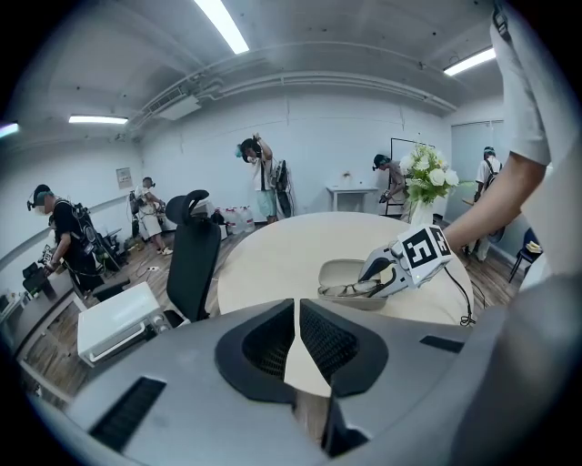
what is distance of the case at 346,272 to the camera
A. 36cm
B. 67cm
A
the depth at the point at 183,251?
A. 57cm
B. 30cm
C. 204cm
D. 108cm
A
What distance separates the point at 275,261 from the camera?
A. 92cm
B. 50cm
B
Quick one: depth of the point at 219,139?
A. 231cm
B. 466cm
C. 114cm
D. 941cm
A
